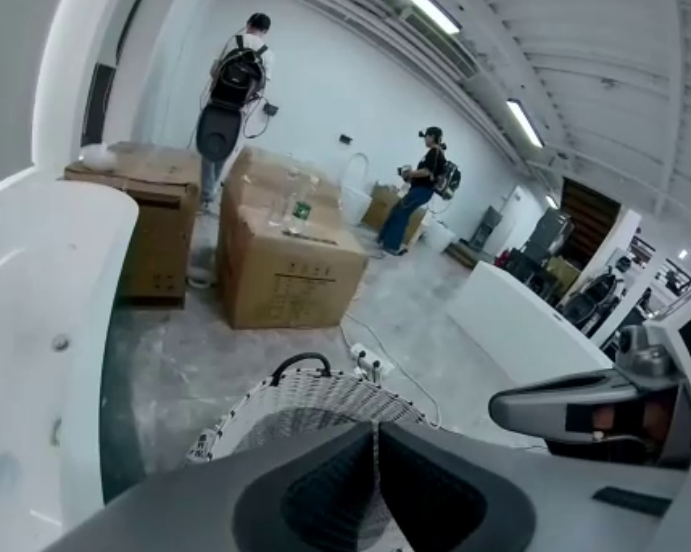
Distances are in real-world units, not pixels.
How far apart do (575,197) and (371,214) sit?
4116mm

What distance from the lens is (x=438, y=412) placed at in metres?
0.965

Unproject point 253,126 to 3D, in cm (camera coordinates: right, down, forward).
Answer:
(-112.4, -181.5, 268.0)

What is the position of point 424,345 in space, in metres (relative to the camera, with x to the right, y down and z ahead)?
(0.494, 0.434, 1.425)

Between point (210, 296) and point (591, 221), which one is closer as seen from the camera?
point (210, 296)

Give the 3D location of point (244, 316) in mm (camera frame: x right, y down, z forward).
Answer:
(-413, 157, 946)

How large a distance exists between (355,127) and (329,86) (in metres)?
0.645

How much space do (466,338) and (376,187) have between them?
2399 mm

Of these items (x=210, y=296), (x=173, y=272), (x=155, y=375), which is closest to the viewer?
(x=155, y=375)

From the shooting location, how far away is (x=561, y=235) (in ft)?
11.250

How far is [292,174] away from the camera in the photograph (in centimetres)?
86.6

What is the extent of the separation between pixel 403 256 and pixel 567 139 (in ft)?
10.342

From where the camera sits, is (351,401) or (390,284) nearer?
(351,401)

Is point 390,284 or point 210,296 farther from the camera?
point 390,284

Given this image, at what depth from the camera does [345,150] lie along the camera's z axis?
3.244m

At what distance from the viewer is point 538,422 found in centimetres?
11.0

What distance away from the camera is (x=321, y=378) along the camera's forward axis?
47.3 cm

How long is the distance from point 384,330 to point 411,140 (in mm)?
3274

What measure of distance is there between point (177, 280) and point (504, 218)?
6.065 m

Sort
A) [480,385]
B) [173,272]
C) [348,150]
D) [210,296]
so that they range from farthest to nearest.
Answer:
[348,150] → [480,385] → [210,296] → [173,272]

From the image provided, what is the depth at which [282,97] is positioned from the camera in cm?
260.9

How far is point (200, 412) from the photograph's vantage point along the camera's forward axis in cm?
62.4

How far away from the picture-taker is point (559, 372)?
45.61 inches
